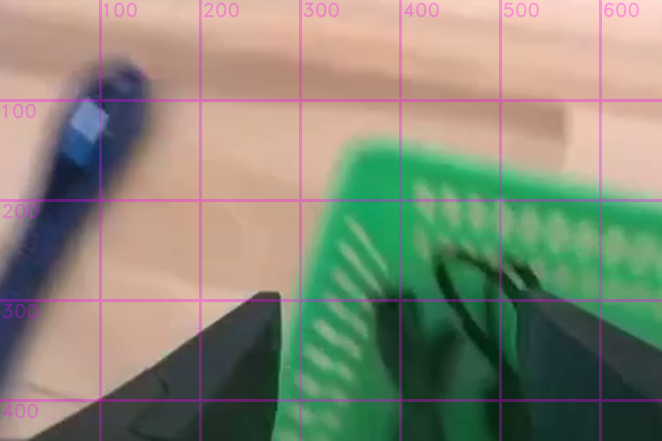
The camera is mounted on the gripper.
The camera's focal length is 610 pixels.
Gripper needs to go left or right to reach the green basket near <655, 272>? My answer: right.
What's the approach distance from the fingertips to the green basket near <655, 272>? I'd say 5.0 cm.
